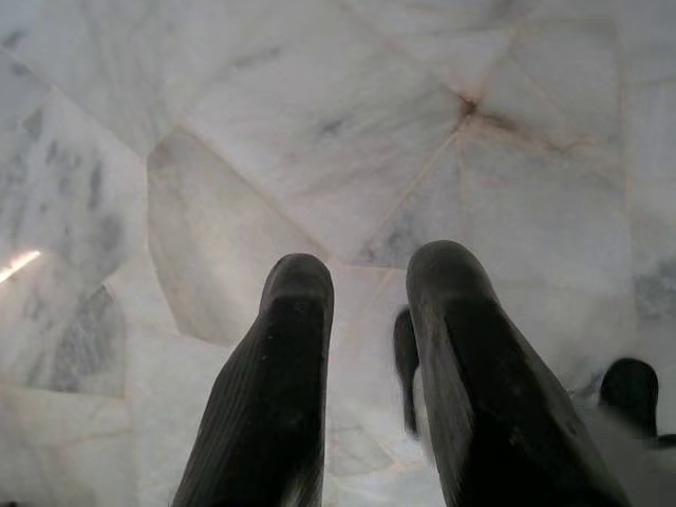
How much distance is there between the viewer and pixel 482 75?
662mm

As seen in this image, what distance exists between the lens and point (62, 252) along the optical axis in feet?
2.353

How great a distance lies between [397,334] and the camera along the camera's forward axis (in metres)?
0.658

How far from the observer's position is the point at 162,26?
2.369ft

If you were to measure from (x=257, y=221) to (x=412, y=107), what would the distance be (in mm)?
305

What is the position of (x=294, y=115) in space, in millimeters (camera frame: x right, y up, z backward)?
(-76, 214, -687)

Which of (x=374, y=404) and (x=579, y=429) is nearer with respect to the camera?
(x=579, y=429)

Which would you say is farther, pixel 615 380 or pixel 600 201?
pixel 600 201

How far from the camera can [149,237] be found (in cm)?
70.3

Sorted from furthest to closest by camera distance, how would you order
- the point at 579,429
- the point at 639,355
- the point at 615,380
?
1. the point at 639,355
2. the point at 615,380
3. the point at 579,429

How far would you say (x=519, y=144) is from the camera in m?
0.653

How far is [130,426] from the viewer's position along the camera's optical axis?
700 millimetres

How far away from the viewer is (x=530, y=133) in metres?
0.652

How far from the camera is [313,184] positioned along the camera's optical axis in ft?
2.229

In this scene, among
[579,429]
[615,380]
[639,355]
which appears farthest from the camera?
[639,355]

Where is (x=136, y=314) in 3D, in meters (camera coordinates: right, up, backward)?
(-0.339, -0.109, -0.702)

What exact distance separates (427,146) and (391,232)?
146mm

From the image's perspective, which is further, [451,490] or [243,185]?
[243,185]

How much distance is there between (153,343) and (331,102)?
1.599ft

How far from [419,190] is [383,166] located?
0.068 m

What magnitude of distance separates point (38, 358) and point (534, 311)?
2.680 feet

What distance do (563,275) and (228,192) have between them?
53.7cm

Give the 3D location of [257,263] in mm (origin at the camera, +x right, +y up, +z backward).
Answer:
(-135, -24, -684)
